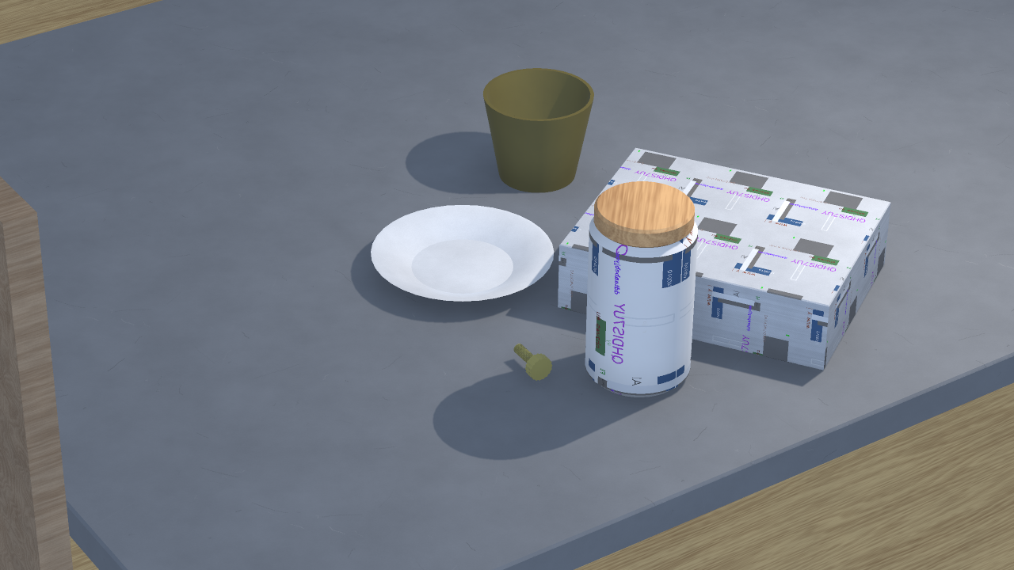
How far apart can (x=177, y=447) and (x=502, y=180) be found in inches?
17.54

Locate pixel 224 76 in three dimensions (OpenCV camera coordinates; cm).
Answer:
(-25.3, -18.7, 235.3)

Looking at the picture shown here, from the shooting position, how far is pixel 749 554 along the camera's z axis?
112.09 inches

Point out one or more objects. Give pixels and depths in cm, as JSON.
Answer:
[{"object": "cup", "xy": [538, 127], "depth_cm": 213.7}, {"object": "jar", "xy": [641, 289], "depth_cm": 187.8}]

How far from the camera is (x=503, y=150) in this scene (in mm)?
2170

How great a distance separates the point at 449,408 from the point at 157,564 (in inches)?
10.50

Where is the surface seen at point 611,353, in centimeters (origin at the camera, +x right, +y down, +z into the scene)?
(7.6, 5.0, 191.6)

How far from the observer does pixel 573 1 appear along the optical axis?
8.155ft

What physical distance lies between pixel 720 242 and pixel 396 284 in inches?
9.90

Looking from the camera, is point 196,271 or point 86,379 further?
point 196,271

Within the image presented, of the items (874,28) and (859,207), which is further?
(874,28)

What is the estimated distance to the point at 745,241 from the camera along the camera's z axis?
2011 millimetres

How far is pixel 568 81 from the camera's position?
86.72 inches

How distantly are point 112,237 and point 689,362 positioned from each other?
49.4 centimetres

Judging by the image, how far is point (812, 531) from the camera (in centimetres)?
288.2

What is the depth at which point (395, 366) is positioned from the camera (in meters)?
1.968

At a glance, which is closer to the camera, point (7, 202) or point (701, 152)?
point (7, 202)

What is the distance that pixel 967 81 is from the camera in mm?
2358
